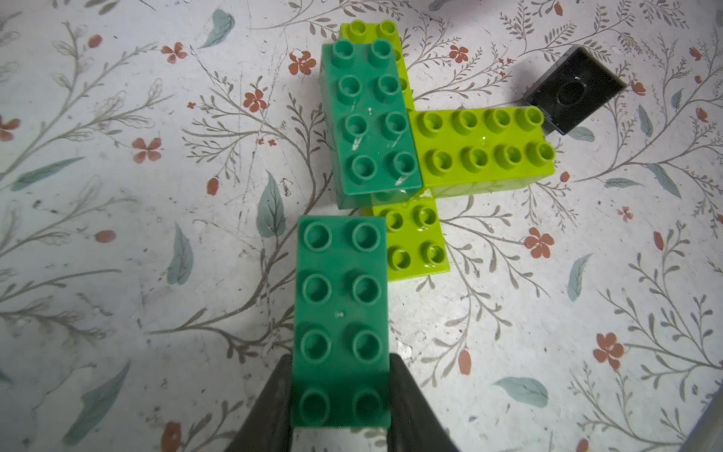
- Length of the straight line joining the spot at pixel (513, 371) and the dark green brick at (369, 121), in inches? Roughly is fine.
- Looks like 5 in.
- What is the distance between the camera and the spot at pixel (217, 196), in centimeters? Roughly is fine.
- About 12 cm from the camera.
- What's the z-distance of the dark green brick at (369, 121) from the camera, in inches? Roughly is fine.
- Estimated at 4 in.
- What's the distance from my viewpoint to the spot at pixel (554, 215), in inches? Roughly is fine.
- 6 in.
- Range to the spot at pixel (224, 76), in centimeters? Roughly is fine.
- Looks like 14 cm.
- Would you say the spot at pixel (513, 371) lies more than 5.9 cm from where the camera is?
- yep
